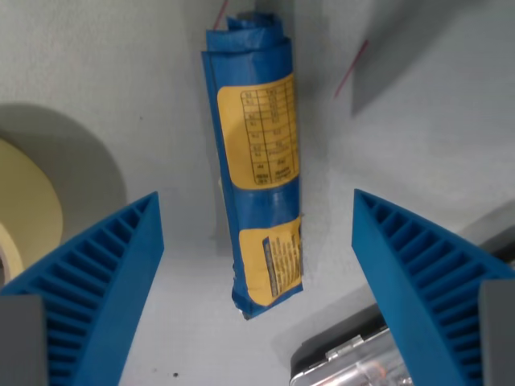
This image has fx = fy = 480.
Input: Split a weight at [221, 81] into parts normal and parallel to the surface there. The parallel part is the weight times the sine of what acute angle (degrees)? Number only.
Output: 33
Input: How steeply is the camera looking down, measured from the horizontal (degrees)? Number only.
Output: 64
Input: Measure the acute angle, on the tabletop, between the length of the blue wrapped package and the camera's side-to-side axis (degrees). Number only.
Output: 85
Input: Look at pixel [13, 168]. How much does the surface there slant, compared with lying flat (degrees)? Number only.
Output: 89
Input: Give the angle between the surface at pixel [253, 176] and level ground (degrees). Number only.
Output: 9
